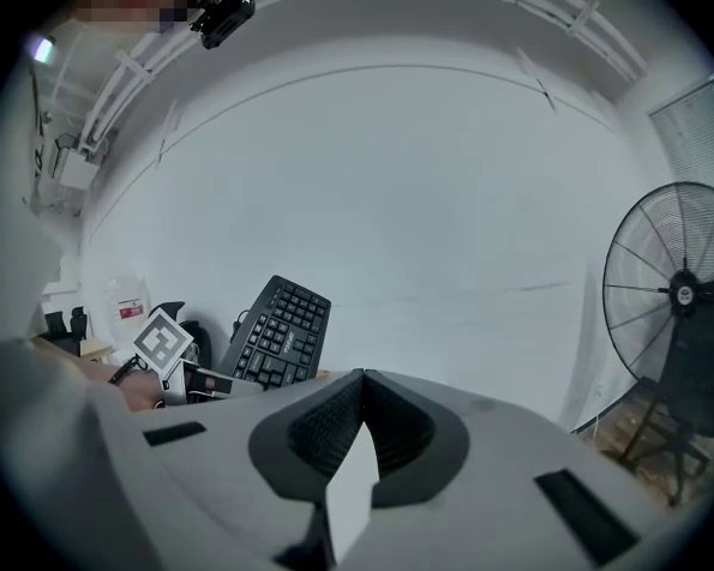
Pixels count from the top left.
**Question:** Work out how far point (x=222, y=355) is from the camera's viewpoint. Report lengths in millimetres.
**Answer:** 714mm

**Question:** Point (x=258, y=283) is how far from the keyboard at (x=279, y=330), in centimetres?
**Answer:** 44.1cm

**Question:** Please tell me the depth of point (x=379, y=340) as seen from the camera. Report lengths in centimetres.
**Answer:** 62.6cm

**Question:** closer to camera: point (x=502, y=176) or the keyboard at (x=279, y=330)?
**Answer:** the keyboard at (x=279, y=330)

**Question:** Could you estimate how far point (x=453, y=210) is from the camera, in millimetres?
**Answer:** 556mm

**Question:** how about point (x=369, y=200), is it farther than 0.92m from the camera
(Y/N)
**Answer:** N

